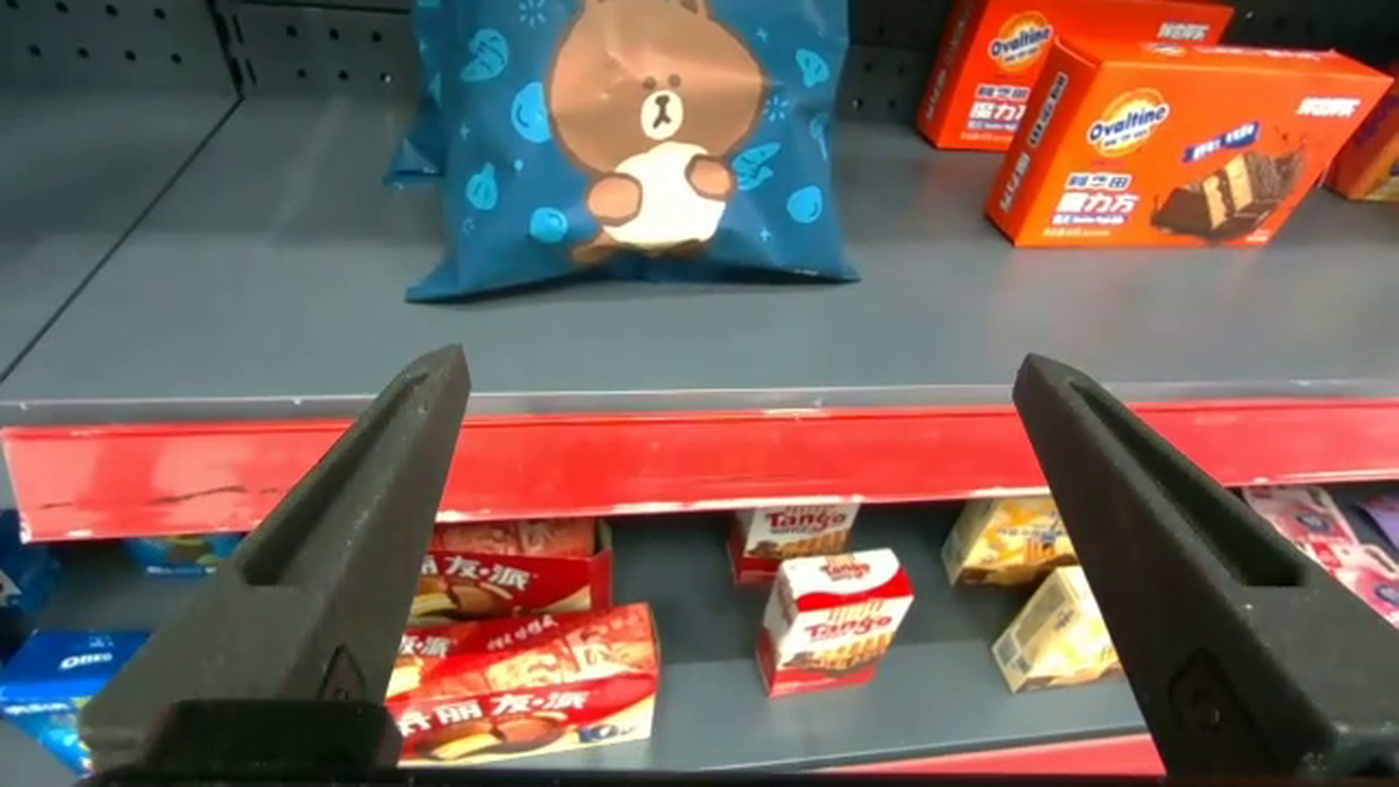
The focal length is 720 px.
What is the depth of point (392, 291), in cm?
31.4
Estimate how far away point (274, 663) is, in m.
0.066
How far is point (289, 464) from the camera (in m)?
0.254
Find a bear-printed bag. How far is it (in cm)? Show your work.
Pixel: (635, 110)
Opposite edges: (446, 150), (828, 137)
Span in pixels = √((828 − 446)² + (150 − 137)²) = 382 px
Real span ≈ 16.5 cm
Depth = focal length × real span / span in pixels = 720 × 16.5 / 382 = 31.1 cm
